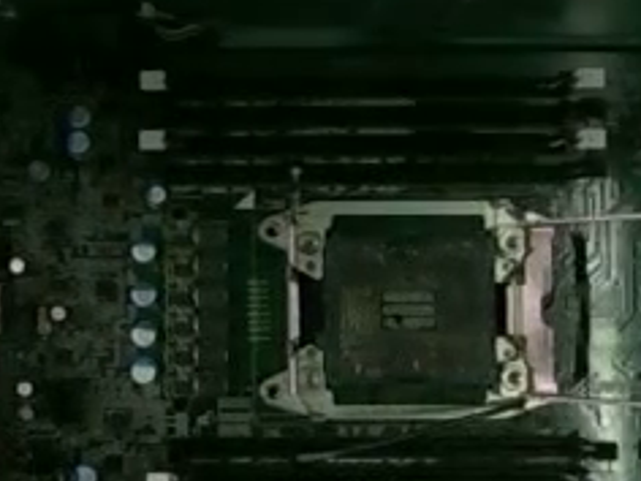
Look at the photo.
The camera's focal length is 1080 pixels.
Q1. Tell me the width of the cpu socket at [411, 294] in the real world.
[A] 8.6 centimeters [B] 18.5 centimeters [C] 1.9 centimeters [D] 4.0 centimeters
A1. [A] 8.6 centimeters

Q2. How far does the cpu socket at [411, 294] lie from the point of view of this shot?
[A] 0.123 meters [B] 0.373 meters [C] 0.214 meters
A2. [B] 0.373 meters

